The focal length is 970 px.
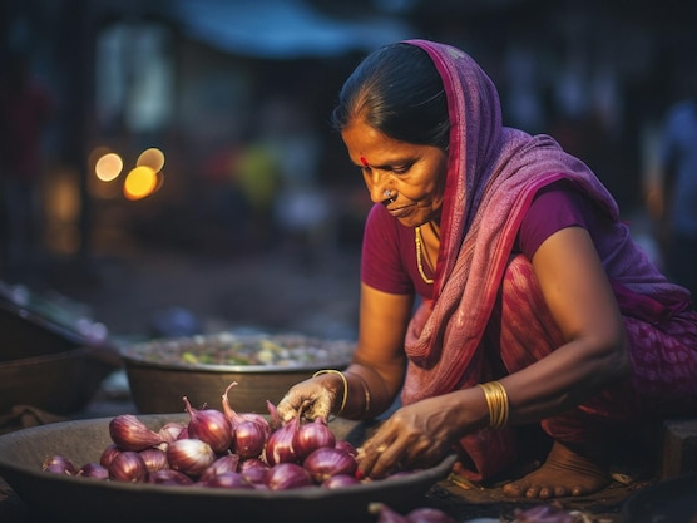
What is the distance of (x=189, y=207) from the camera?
15136mm

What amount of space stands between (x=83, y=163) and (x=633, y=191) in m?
11.1

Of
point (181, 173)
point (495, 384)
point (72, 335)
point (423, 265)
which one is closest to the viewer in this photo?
point (495, 384)

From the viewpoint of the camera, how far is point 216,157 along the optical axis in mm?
16144

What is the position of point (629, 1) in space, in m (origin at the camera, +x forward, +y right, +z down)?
(13.13, 3.83, -3.53)

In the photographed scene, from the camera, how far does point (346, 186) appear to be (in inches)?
670

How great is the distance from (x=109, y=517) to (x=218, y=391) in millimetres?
1112

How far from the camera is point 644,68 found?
15.6 m

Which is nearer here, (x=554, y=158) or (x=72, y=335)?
(x=554, y=158)

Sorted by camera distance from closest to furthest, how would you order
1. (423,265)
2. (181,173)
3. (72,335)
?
(423,265), (72,335), (181,173)

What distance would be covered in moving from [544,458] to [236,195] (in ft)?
41.1

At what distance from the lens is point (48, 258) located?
1167 cm

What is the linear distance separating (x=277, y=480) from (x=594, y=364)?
836 mm

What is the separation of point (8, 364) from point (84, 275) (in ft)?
22.9

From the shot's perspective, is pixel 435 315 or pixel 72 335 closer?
pixel 435 315

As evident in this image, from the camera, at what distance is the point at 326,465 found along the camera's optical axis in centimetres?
242

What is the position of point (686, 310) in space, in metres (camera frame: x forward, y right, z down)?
(2.98, 1.04, 0.15)

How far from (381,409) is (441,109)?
1020mm

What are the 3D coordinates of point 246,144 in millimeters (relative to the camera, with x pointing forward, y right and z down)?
(16346, -1730, -1974)

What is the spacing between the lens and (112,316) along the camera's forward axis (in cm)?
860

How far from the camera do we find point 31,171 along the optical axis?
32.3 feet

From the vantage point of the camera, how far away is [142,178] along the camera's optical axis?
1064 cm

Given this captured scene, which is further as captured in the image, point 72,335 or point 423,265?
point 72,335
